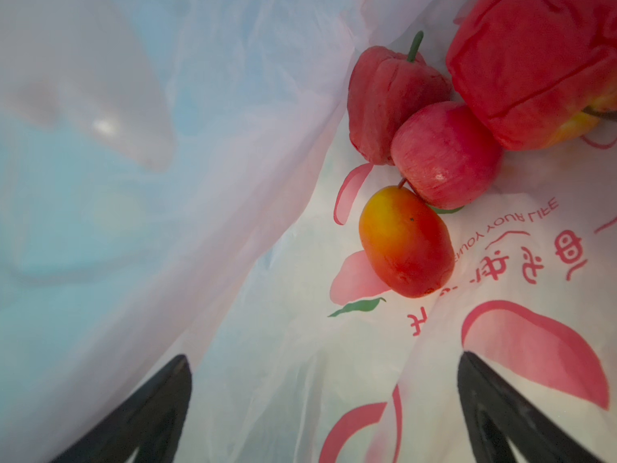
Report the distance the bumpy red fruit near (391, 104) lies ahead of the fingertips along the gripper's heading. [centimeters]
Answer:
12.5 cm
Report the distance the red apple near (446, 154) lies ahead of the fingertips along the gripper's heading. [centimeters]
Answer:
7.7 cm
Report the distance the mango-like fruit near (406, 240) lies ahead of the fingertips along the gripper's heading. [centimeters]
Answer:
7.3 cm
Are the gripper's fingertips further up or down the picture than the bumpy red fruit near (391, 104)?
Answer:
down
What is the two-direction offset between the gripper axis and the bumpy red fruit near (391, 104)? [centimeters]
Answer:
4.7 cm to the right, then 6.8 cm up
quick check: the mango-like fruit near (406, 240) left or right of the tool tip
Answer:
right
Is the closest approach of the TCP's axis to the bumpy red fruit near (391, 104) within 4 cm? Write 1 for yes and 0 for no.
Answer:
0
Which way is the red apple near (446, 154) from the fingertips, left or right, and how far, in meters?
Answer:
0.067 m to the right
